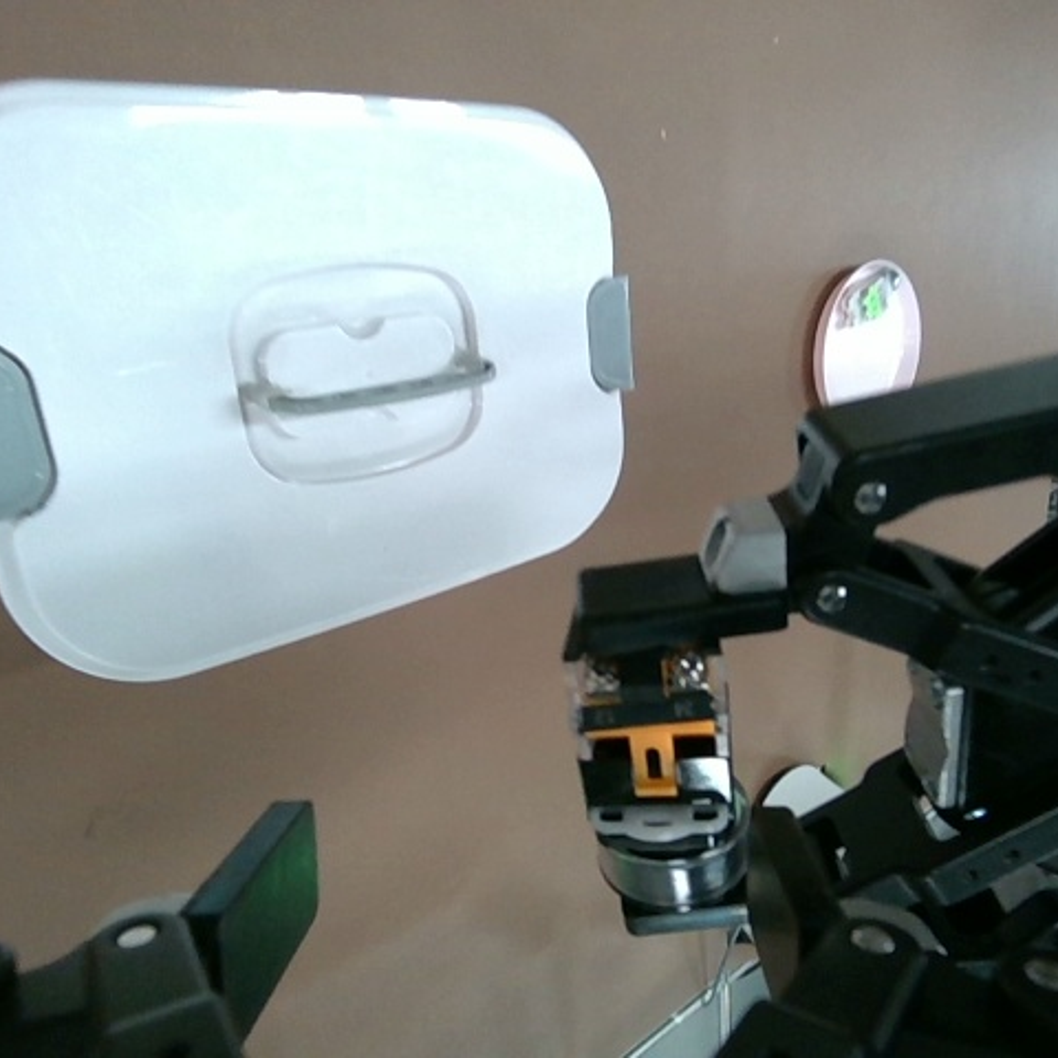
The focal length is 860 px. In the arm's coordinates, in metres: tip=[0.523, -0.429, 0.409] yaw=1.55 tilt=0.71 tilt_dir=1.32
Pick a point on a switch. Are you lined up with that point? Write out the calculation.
Switch: pixel (649, 761)
Where the gripper would land if it went straight down: (161, 583)
Gap right in the picture: about 0.017 m
Gap up in the picture: about 0.021 m (measured in the arm's xy plane; from this camera angle, the point appears below the landing spot)
Picture right, in the arm's axes = (cos(yaw), sin(yaw)) = (cos(1.55), sin(1.55)) = (0.021, 1.000)
Picture up, in the arm's axes = (-sin(yaw), cos(yaw)) = (-1.000, 0.021)
Move = gap right * picture right + gap up * picture up = 0.017 * (0.021, 1.000) + 0.021 * (-1.000, 0.021) = (-0.021, 0.017) m
Target = tip + move = (0.523, -0.429) + (-0.021, 0.017) = (0.502, -0.412) m
Length of the move = sqrt((-0.021)^2 + 0.017^2) = 0.027 m
Lined up (within 0.02 m)? 0.027 >= 0.02, so no
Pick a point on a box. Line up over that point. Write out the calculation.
Box: pixel (270, 366)
Where the gripper would land if it went straight down: (161, 583)
Gap right in the picture: about 0.054 m
Gap up in the picture: about 0.087 m
Picture right, in the arm's axes = (cos(yaw), sin(yaw)) = (cos(1.55), sin(1.55)) = (0.021, 1.000)
Picture up, in the arm's axes = (-sin(yaw), cos(yaw)) = (-1.000, 0.021)
Move = gap right * picture right + gap up * picture up = 0.054 * (0.021, 1.000) + 0.087 * (-1.000, 0.021) = (-0.086, 0.056) m
Target = tip + move = (0.523, -0.429) + (-0.086, 0.056) = (0.437, -0.373) m
Length of the move = sqrt((-0.086)^2 + 0.056^2) = 0.103 m
Already lined up (within 0.02 m)? 0.103 >= 0.02, so no
